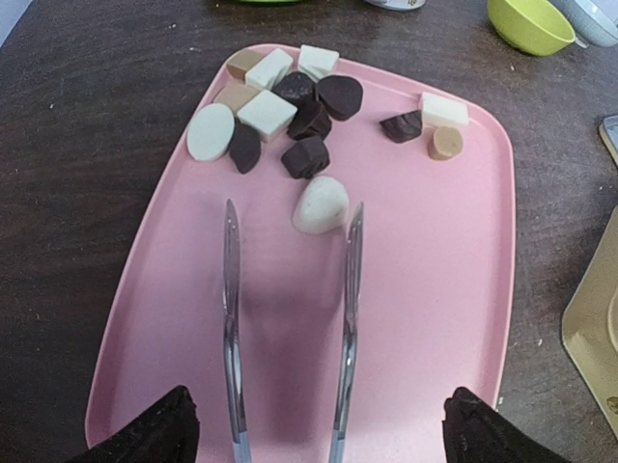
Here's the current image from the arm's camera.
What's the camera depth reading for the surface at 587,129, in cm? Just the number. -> 25.6
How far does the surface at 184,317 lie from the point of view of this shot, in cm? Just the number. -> 16.2
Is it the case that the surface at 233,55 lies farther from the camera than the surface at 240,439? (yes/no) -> yes
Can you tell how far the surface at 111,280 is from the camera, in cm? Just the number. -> 16.5
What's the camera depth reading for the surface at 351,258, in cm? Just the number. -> 17.7
